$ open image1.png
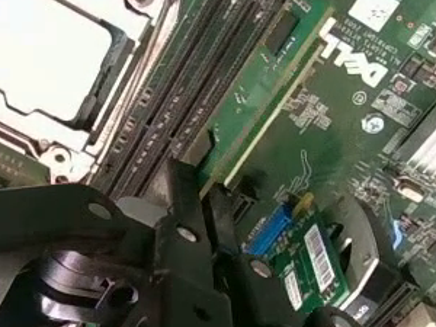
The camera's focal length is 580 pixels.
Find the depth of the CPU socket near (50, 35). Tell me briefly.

About 203 mm from the camera.

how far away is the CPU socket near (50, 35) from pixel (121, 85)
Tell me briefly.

They're about 31 mm apart.

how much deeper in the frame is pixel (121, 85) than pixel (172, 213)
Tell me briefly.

My estimate is 78 mm.

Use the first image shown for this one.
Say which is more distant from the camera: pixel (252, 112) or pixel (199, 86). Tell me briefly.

My answer is pixel (199, 86).

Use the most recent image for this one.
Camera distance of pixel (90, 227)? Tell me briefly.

Around 114 mm.

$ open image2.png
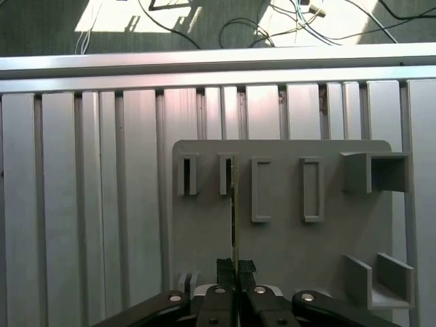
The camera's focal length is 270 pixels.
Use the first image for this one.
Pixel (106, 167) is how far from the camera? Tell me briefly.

Somewhere near 232 mm.

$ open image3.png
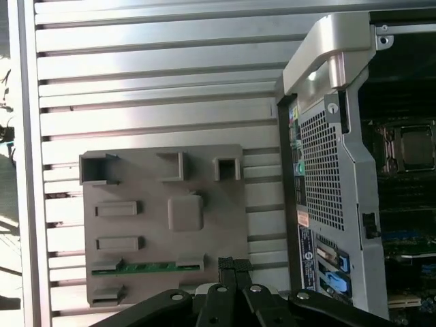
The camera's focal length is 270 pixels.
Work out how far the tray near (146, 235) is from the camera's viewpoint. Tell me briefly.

Close to 359 mm.

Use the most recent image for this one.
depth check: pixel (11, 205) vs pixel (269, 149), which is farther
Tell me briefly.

Pixel (11, 205) is further away.

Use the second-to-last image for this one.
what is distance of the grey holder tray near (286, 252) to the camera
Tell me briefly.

It's about 250 mm away.

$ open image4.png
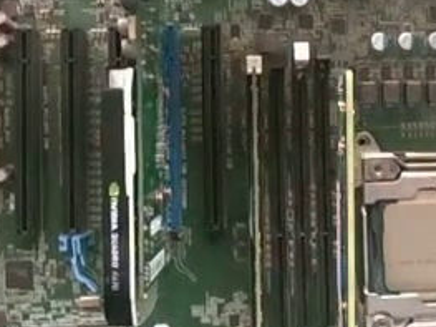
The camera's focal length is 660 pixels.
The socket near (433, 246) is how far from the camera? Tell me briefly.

Its depth is about 288 mm.

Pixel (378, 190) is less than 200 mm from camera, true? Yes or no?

no

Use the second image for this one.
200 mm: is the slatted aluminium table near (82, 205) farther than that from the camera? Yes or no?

yes

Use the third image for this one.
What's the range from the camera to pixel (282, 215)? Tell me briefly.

Roughly 371 mm from the viewpoint.

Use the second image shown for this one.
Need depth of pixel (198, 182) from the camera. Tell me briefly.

Roughly 250 mm from the viewpoint.

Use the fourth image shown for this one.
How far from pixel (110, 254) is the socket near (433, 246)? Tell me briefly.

My estimate is 143 mm.

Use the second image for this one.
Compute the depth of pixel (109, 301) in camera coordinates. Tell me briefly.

It's roughly 257 mm from the lens.

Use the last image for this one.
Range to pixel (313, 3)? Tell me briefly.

It's 295 mm away.

